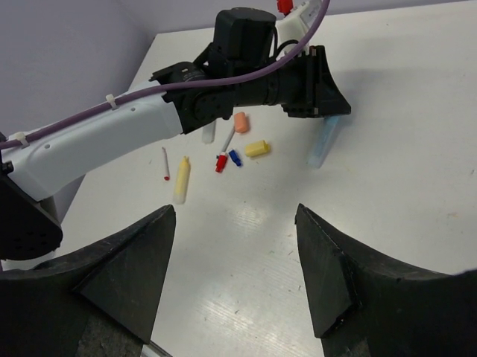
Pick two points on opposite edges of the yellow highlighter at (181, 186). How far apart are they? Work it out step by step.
True size ≈ 10.1 cm
Edge pixels: (178, 204), (187, 157)
Apparent size = sqrt((187 - 178)^2 + (204 - 157)^2) = 48 px
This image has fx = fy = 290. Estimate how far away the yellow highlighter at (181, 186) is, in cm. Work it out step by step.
Distance = focal length * true size / apparent size = 290 * 10.1 / 48 = 61.0 cm
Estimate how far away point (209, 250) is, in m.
0.520
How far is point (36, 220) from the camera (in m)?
0.311
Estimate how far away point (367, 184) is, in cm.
43.6
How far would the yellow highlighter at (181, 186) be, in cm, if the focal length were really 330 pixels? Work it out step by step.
Distance = focal length * true size / apparent size = 330 * 10.1 / 48 = 69.4 cm
